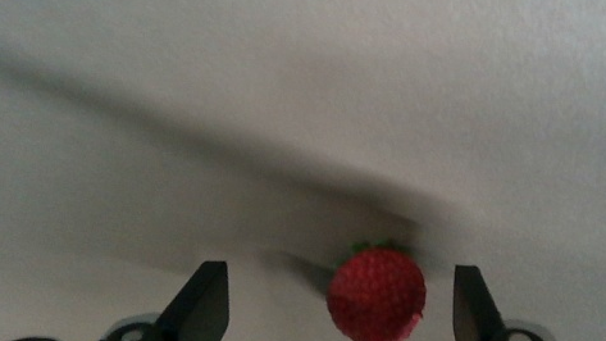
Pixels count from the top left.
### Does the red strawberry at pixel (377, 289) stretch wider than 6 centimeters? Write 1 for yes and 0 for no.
0

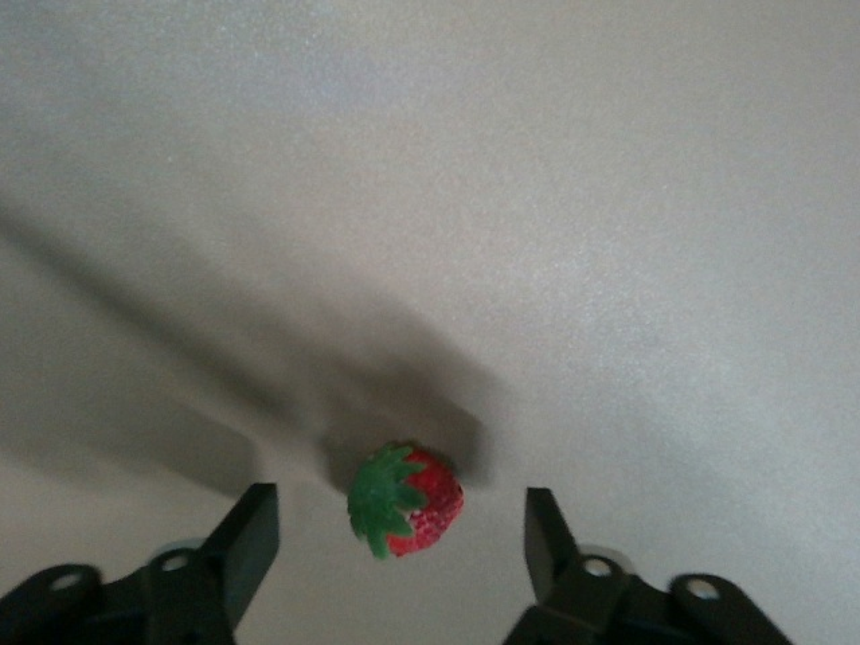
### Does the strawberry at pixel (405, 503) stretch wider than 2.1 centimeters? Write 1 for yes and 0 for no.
1

